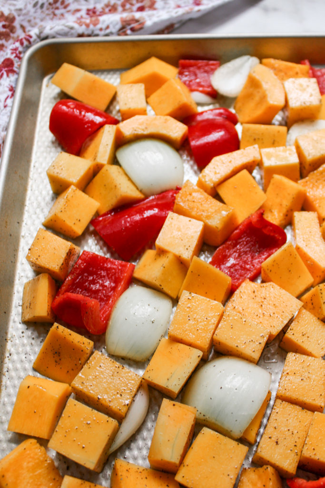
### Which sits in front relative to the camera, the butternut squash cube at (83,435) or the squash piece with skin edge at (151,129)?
That's the butternut squash cube.

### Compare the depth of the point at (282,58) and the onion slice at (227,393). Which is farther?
The more distant is the point at (282,58).

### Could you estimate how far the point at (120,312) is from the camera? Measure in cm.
About 39.1 centimetres.

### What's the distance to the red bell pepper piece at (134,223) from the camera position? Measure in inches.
Estimated at 16.2 inches.

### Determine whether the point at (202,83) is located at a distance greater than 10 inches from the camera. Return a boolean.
true

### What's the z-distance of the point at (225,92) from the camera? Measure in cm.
Depth: 47.5 centimetres.

